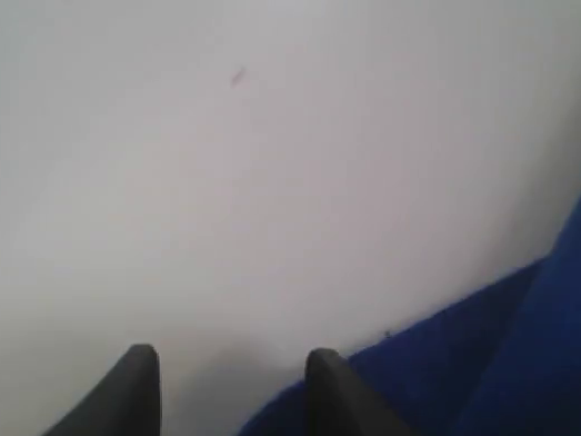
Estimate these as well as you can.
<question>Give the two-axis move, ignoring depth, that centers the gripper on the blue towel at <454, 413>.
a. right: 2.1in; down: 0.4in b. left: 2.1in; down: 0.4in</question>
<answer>a</answer>
